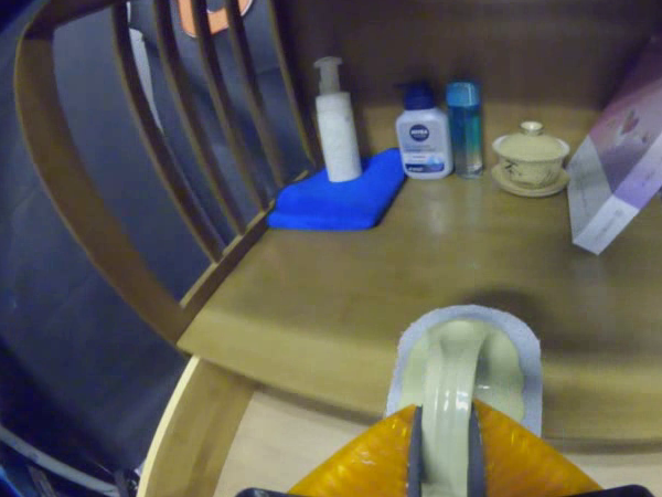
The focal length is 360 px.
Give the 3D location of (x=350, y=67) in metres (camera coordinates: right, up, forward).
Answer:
(0.004, 0.253, 0.387)

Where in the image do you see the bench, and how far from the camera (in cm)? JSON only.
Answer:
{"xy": [616, 338], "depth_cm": 17.6}

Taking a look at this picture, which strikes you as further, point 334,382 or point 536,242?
point 536,242

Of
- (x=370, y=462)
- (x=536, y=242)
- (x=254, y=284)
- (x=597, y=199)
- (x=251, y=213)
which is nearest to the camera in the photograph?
(x=370, y=462)

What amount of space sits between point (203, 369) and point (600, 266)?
37.8 centimetres

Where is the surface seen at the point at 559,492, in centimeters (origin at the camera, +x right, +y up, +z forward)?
(5.0, -7.2, 5.4)

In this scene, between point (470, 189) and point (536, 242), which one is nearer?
point (536, 242)

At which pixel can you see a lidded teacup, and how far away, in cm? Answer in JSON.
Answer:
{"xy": [530, 157], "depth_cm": 29.2}

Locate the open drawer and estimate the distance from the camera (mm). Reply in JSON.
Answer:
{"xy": [285, 437], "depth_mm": 324}

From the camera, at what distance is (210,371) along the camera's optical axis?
1.055 ft

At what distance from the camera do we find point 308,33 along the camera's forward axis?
371mm

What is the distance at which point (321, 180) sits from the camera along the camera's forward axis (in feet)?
1.476

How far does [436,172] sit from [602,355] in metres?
0.296

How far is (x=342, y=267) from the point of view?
1.071 feet

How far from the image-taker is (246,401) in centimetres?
36.5

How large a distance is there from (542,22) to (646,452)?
50.7cm

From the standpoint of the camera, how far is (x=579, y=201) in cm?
26.6

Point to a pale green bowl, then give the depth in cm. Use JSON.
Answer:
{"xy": [456, 376], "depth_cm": 11.9}

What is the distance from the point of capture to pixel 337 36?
14.23 inches

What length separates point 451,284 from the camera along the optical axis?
10.63 inches

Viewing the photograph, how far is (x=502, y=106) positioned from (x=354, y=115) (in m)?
0.186

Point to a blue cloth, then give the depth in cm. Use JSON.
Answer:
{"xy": [340, 197], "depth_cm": 38.6}
